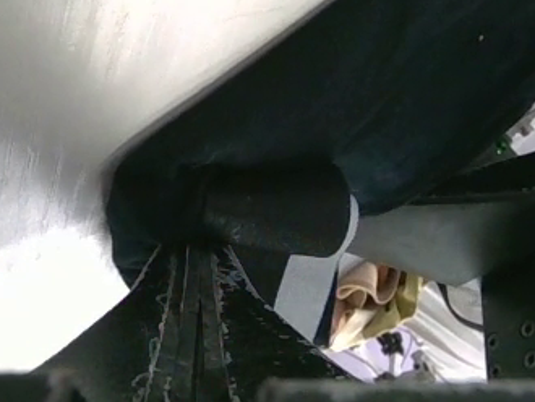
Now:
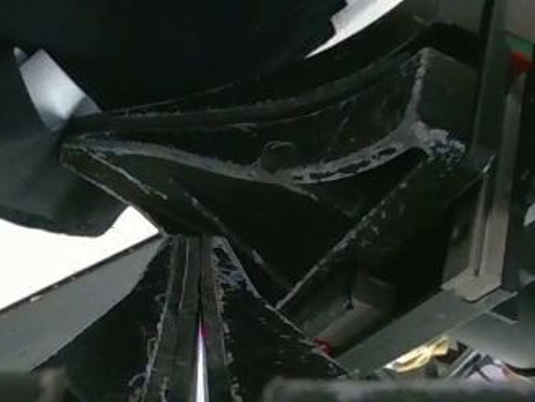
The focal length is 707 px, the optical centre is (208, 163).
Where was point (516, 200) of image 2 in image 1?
moved
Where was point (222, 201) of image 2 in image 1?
out of view
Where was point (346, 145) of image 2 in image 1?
moved
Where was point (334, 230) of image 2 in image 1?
out of view
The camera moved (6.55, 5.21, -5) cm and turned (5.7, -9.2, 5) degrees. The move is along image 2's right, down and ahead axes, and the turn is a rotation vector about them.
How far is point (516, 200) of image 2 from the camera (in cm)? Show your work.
Same point in image 1: it moved, so can't triangulate
Estimated depth ≈ 13.6 cm
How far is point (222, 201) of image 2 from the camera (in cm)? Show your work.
Same point in image 1: out of view, so can't triangulate
Estimated depth ≈ 18.9 cm
